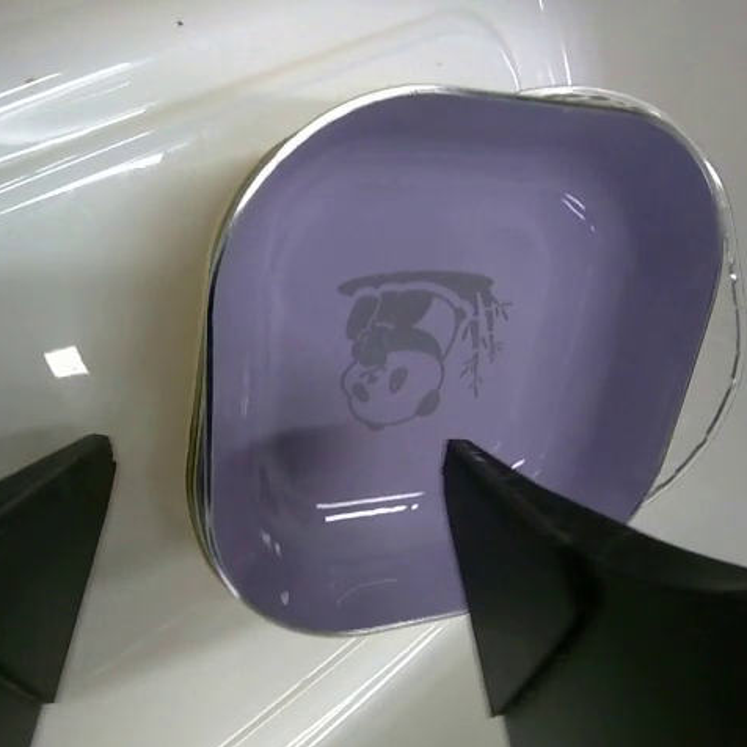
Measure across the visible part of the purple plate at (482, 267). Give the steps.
True span ≈ 14.1 cm
Opposite edges: (427, 617), (487, 95)
Span in the image = sqrt((487 - 427)^2 + (617 - 95)^2) = 525 px
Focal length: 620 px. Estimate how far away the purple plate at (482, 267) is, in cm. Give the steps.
Distance = focal length * true span / span in the image = 620 * 14.1 / 525 = 16.7 cm
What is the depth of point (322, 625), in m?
0.17
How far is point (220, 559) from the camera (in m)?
0.15
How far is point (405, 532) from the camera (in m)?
0.19
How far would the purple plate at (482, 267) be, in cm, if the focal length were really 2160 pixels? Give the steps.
Distance = focal length * true span / span in the image = 2160 * 14.1 / 525 = 58.0 cm
